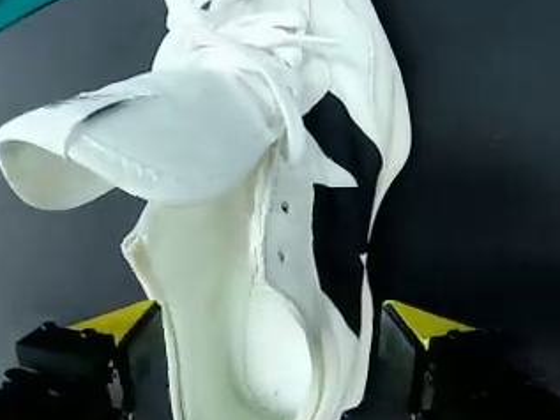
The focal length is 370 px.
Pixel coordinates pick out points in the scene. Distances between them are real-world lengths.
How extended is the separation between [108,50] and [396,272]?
0.920 ft

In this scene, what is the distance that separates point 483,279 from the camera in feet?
0.61

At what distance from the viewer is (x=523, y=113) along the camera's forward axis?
0.17 m

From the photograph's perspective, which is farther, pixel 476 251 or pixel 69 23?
pixel 69 23

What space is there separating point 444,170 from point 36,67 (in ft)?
1.29

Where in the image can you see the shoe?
[267, 177]

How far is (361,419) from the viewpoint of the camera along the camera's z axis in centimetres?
21.3

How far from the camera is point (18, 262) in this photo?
33.7 centimetres

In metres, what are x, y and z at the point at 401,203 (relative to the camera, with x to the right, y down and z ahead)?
(0.068, -0.003, 0.199)

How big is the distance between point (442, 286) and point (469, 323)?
0.03 metres

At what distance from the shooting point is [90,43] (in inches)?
10.99

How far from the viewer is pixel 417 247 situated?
19.8 centimetres

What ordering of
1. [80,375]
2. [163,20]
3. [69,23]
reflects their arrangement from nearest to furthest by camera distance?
[80,375], [163,20], [69,23]

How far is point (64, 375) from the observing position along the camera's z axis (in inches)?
2.57

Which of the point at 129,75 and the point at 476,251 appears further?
the point at 129,75

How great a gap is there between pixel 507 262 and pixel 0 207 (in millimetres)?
485

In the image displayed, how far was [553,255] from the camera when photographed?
16.9 cm

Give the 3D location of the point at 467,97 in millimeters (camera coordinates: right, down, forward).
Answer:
(105, -60, 182)
